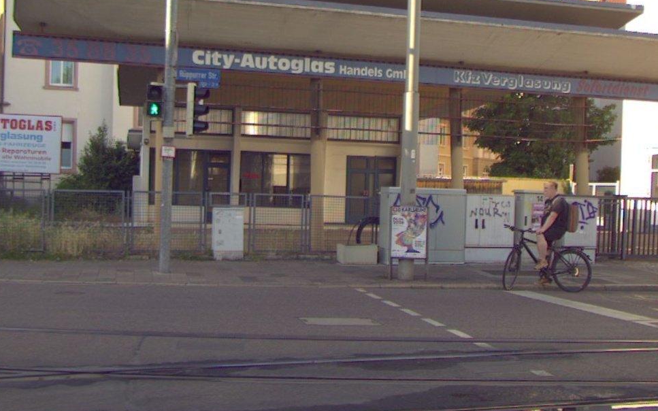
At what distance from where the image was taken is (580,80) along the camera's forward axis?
649 inches

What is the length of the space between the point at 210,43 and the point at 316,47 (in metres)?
2.30

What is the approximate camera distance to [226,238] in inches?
524

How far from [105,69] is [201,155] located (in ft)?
31.5

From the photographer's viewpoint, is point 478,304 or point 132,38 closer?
point 478,304

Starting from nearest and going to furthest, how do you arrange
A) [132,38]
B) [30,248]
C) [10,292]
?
[10,292] < [30,248] < [132,38]

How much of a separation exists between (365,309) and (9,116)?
19.8 m

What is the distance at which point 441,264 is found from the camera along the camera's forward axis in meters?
12.8

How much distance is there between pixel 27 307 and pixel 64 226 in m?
5.99

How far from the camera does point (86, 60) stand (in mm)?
30789

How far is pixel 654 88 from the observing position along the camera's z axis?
17.1m

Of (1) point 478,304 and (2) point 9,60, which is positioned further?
(2) point 9,60

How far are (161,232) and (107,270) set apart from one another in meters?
1.25

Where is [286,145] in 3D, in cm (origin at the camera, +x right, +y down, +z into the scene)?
(-171, -223, 2586)

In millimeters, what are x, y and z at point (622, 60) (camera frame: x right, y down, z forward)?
(6904, -3313, 16555)

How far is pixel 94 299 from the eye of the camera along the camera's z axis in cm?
776

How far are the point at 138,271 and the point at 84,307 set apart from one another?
11.0 ft

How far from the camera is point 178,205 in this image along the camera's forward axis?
80.8 ft

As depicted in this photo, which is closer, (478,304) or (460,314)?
(460,314)

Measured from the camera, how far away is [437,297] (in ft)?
30.3

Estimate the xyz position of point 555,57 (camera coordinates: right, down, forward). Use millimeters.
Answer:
(5245, -3323, 16173)

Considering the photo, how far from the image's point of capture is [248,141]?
2529 cm

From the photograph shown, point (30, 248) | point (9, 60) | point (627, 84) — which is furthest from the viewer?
point (9, 60)
